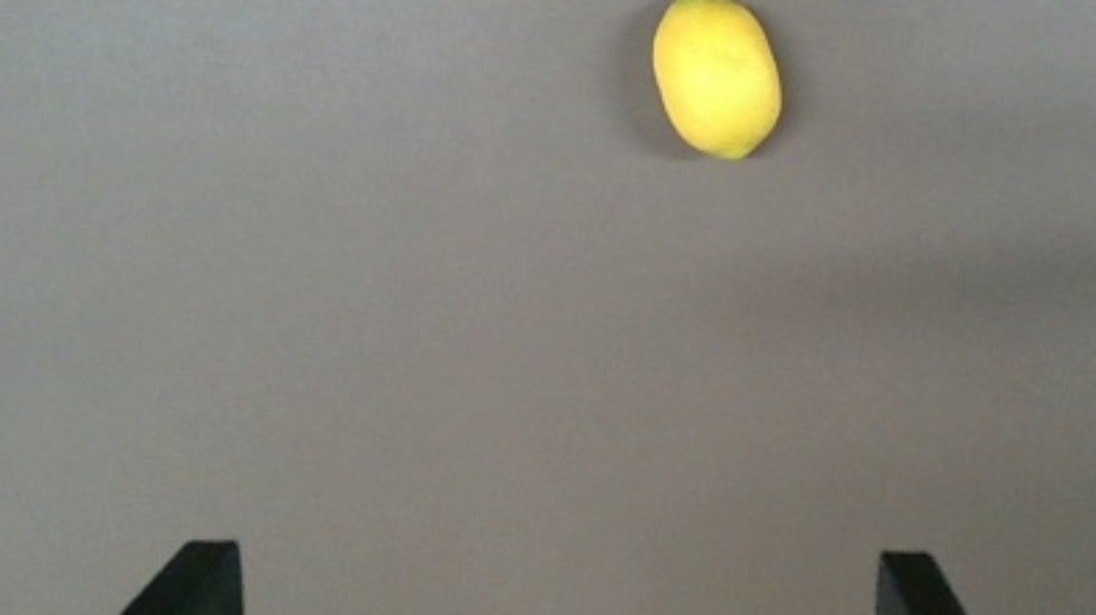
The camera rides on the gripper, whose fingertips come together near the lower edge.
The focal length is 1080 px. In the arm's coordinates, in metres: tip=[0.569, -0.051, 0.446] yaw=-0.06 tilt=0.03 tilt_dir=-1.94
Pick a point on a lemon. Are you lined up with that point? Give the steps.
Lemon: at (716, 70)
Where the gripper would land: (619, 210)
Offset right in the image ~ 0.051 m
Offset up in the image ~ 0.078 m
Image right, in the arm's axes = (cos(yaw), sin(yaw)) = (cos(-0.06), sin(-0.06)) = (0.998, -0.060)
Image up, in the arm's axes = (-sin(yaw), cos(yaw)) = (0.060, 0.998)
Move = offset right * image right + offset up * image up = 0.051 * (0.998, -0.060) + 0.078 * (0.060, 0.998) = (0.056, 0.075) m
Goal = tip + move = (0.569, -0.051) + (0.056, 0.075) = (0.625, 0.024) m
Length of the move = sqrt(0.056**2 + 0.075**2) = 0.094 m
Lined up (within 0.02 m)? 0.094 >= 0.02, so no
